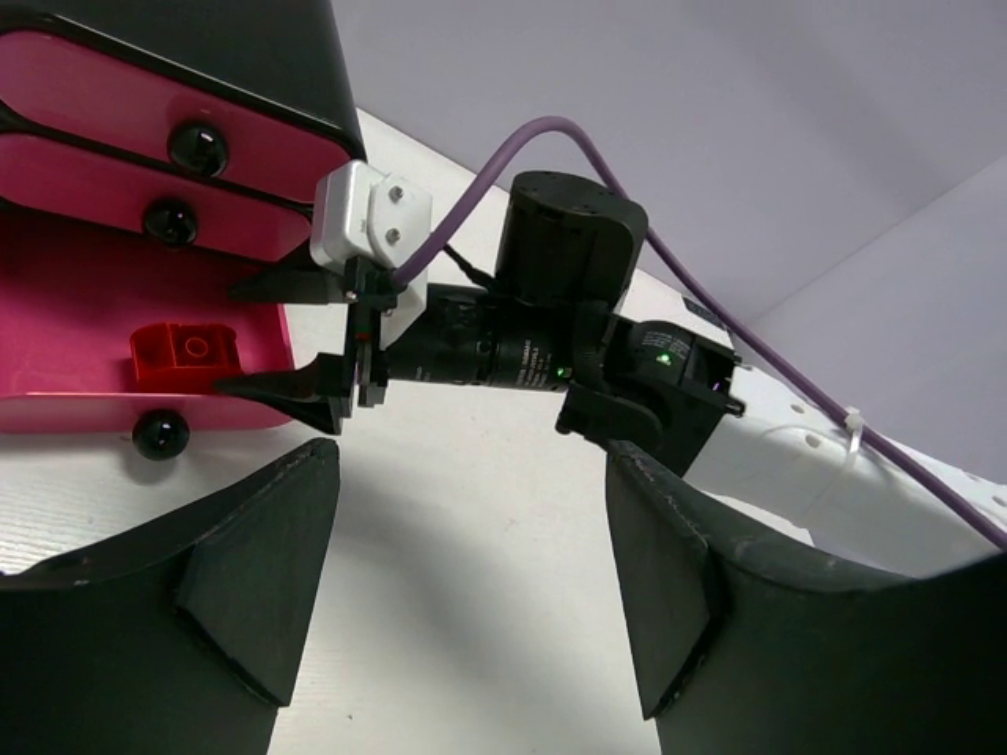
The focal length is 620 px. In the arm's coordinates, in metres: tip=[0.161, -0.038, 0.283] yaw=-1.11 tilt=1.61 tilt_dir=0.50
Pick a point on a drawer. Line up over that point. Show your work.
Drawer: pixel (60, 85)
Spot straight below the gripper: (151, 699)
Gap right in the picture ≈ -0.160 m
Gap up in the picture ≈ 0.206 m
Picture right, in the arm's axes = (cos(yaw), sin(yaw)) = (cos(-1.11), sin(-1.11)) = (0.445, -0.896)
Picture up, in the arm's axes = (-sin(yaw), cos(yaw)) = (0.896, 0.445)
Move = gap right * picture right + gap up * picture up = -0.160 * (0.445, -0.896) + 0.206 * (0.896, 0.445) = (0.113, 0.235) m
New position = tip + move = (0.161, -0.038) + (0.113, 0.235) = (0.274, 0.197) m
Distance to move = sqrt(0.113^2 + 0.235^2) = 0.261 m
Lined up before moving (within 0.02 m)? 0.261 >= 0.02, so no
